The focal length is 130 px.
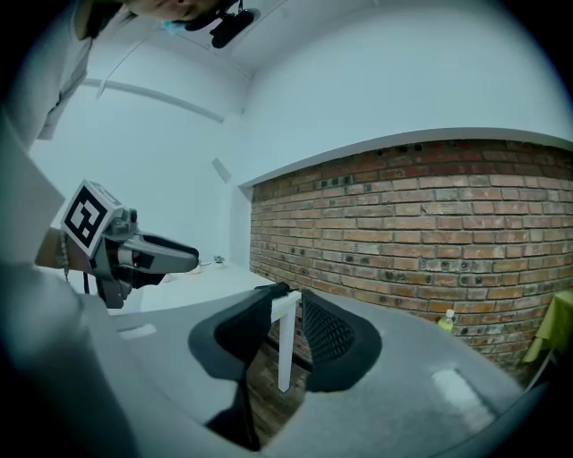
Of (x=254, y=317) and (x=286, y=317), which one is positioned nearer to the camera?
(x=254, y=317)

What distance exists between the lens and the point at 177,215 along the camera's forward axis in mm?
855

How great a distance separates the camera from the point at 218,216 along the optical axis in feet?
3.555

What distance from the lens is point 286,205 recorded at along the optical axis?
926 millimetres

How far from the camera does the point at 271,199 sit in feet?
3.385

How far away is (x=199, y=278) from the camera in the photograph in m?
0.634

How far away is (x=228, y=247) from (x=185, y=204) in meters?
0.484

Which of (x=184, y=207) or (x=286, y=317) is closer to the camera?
(x=286, y=317)

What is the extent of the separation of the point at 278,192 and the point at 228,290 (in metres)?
0.716

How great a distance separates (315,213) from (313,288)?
0.443 metres

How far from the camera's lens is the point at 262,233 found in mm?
1074

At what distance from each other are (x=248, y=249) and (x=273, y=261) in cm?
32.3

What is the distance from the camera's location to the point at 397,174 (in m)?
0.488

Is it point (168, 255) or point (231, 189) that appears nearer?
point (168, 255)

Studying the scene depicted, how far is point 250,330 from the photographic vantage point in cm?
7.2

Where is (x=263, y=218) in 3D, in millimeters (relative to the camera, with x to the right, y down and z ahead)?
(-181, -46, 1081)

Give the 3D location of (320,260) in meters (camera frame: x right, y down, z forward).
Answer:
(0.191, 0.204, 0.731)

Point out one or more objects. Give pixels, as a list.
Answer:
- glasses case (276, 290)
